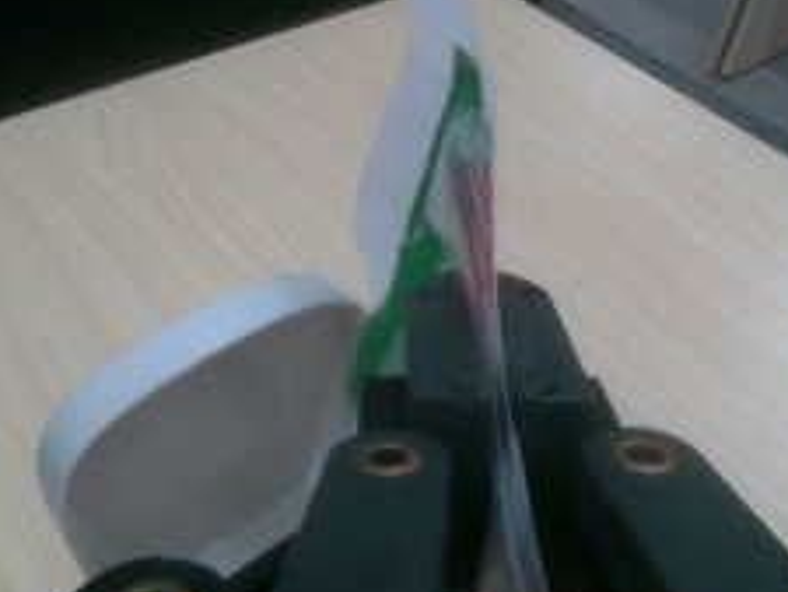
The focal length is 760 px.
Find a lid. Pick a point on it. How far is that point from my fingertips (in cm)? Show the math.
Where the fingertips would meet: pixel (458, 324), depth ≈ 11.2 cm
Lid: pixel (190, 436), depth ≈ 14.6 cm
Forward = object depth - fingertip depth = 14.6 - 11.2 = 3.4 cm
Right of the fingertips ≈ -4.9 cm
Down from the fingertips ≈ 2.3 cm
Distance = √(forward² + right² + down²) = √(3.4² + (-4.9)² + 2.3²) = 6.4 cm
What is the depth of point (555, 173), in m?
0.46
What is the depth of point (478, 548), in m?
0.08
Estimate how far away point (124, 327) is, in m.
0.36
